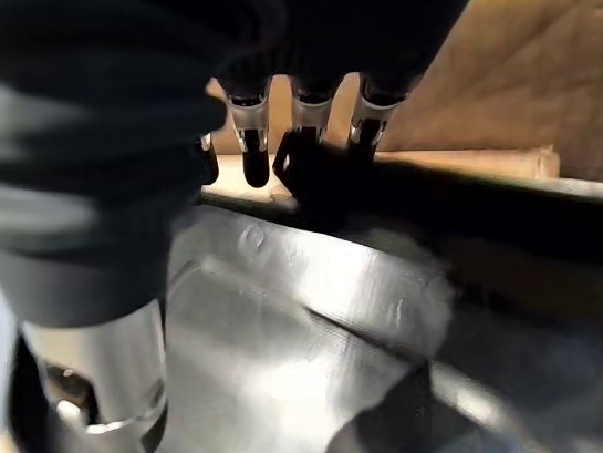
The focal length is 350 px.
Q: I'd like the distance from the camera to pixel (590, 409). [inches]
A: The depth is 4.1 inches.
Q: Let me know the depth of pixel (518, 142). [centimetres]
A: It's 14.2 centimetres away.
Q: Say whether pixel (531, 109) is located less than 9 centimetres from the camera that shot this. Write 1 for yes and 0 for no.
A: 0
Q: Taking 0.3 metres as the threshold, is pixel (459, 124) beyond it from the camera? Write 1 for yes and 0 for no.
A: 0
